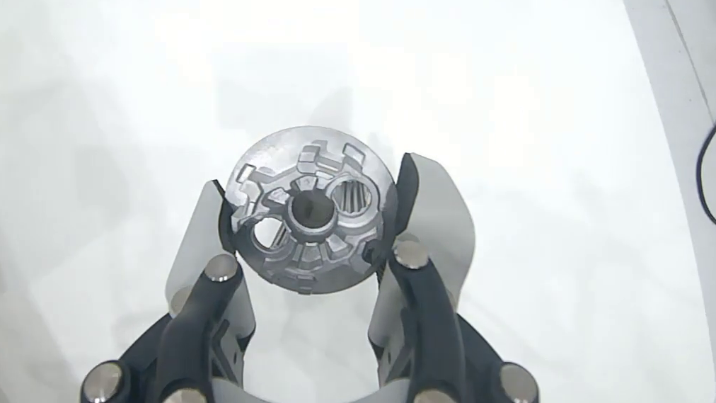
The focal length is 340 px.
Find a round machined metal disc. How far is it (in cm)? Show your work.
Position in the image: (312, 198)
Endpoints: (297, 127), (330, 292)
Span in pixels = √((330 − 297)² + (292 − 127)²) = 168 px
Actual span ≈ 5.2 cm
Distance = focal length × actual span / span in pixels = 340 × 5.2 / 168 = 10.5 cm
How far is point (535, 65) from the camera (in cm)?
15.1
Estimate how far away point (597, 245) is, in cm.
15.9
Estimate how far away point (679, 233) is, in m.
0.15
